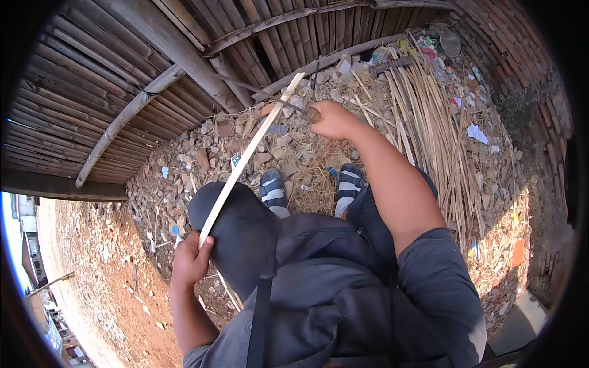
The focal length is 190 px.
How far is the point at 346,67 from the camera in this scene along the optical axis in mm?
743

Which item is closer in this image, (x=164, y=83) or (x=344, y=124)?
(x=344, y=124)

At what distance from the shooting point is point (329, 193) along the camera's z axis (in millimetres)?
712

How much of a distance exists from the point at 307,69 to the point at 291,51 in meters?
0.12

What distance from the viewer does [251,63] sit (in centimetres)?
60.9

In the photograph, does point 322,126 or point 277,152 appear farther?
point 277,152

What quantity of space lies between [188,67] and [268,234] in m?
0.54

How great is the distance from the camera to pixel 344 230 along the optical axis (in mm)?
352

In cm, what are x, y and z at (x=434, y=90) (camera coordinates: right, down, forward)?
(69.2, -44.2, 63.7)

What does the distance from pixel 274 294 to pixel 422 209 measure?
11.48 inches

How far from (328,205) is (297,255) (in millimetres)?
409

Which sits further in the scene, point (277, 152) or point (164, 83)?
point (277, 152)

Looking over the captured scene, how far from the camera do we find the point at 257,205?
0.43 metres

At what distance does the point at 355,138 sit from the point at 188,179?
0.78m

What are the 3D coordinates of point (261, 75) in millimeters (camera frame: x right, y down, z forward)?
(-127, -440, 688)

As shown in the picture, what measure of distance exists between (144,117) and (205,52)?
0.41 meters

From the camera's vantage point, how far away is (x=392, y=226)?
297 mm

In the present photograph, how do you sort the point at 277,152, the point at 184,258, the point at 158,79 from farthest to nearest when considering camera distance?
the point at 277,152 > the point at 158,79 > the point at 184,258

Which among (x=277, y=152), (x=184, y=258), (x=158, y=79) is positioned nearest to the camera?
(x=184, y=258)

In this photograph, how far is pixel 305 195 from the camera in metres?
0.72

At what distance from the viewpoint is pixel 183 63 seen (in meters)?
0.42

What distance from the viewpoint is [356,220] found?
41.0cm

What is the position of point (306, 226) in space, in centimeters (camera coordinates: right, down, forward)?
(3.0, 9.1, 37.3)
